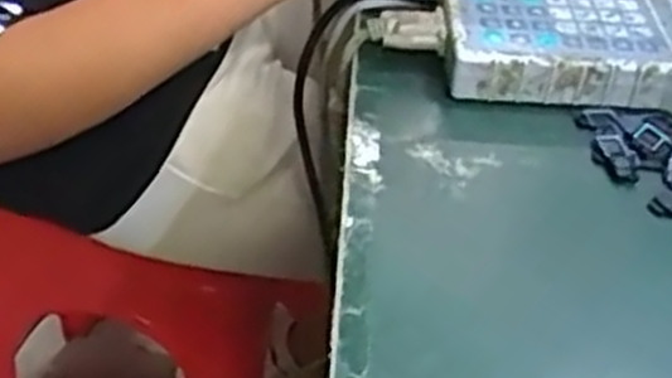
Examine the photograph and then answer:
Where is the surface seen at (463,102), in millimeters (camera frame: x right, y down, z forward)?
(69, -46, 533)

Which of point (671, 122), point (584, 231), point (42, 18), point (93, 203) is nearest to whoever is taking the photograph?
point (584, 231)

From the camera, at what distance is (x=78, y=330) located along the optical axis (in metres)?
1.327

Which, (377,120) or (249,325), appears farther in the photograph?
(249,325)

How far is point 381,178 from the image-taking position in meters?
0.484

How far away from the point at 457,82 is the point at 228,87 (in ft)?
0.997

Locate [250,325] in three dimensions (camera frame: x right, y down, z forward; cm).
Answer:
(-7.4, 11.9, 86.3)

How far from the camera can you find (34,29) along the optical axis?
583 mm

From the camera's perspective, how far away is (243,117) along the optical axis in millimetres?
782

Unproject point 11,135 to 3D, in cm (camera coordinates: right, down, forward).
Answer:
(-19.2, -3.1, 61.0)

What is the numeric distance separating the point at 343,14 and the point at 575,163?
182 mm

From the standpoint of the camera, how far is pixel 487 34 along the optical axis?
0.535 meters

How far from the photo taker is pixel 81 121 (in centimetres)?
62.8

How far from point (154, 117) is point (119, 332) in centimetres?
59.8

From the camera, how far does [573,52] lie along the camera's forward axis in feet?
1.743

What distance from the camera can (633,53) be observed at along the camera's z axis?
0.534 metres

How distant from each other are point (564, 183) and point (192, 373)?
0.488 meters

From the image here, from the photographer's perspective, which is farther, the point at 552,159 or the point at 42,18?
the point at 42,18

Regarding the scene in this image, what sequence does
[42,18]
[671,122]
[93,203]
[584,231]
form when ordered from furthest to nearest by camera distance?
[93,203] > [42,18] > [671,122] > [584,231]

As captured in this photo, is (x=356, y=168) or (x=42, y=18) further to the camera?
(x=42, y=18)

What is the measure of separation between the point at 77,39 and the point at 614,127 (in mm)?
310

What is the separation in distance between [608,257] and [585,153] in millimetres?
76

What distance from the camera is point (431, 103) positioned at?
53.5 centimetres
